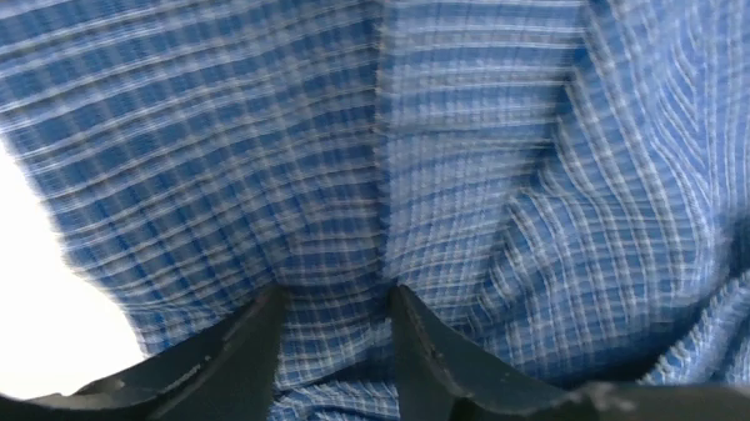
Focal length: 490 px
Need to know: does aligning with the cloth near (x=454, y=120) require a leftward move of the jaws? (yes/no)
No.
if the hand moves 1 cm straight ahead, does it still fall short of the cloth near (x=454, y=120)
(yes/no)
Yes.
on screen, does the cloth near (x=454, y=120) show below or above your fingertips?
Above.
